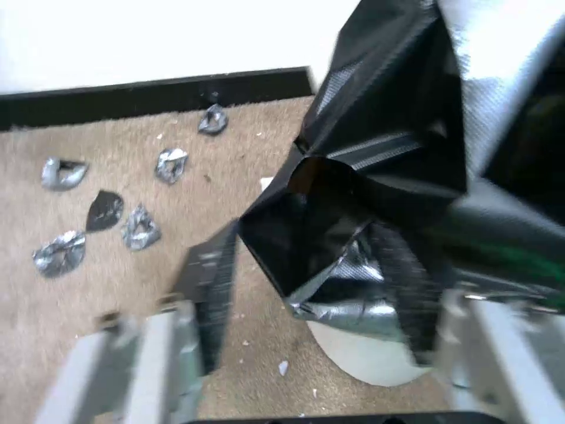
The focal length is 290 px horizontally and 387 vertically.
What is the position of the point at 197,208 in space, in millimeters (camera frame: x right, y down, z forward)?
(-135, -8, 461)

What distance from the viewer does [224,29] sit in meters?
0.496

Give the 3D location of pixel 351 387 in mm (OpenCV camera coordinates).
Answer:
(86, 159, 352)

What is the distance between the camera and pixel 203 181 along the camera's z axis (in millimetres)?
488

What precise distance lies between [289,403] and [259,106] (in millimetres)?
423

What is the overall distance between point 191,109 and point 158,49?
0.101m

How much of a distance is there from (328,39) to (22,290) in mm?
570

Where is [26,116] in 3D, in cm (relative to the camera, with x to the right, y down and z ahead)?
(-43.8, -12.8, 48.7)

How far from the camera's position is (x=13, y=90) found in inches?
18.26

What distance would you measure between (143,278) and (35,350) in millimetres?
131

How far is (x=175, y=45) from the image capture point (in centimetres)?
49.1

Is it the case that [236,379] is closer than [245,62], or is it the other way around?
[236,379]

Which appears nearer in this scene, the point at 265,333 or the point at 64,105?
the point at 265,333

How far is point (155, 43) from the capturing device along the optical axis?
480 mm

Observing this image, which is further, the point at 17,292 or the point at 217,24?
the point at 217,24

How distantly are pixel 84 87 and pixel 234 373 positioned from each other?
1.463 feet

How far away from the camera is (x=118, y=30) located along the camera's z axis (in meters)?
0.454

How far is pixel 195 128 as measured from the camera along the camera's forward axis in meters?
0.546

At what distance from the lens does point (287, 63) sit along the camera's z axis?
565 millimetres

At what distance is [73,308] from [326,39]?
0.530 meters

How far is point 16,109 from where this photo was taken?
0.478m
